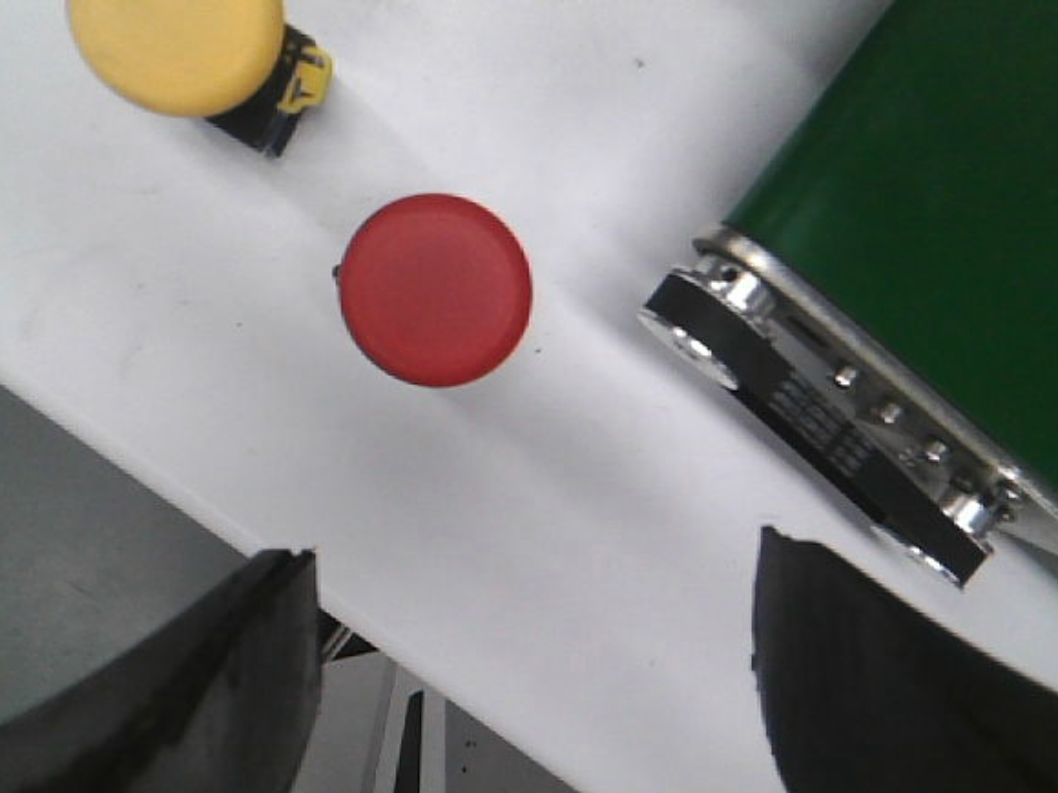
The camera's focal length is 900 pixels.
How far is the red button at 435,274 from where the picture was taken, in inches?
7 in.
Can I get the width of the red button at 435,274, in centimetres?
4 cm.
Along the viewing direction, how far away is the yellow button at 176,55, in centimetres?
17 cm.
